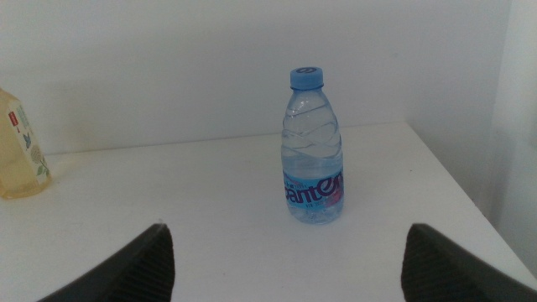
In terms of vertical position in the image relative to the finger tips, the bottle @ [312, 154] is further up.
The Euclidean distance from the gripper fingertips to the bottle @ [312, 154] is 26cm.
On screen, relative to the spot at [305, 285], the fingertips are higher.
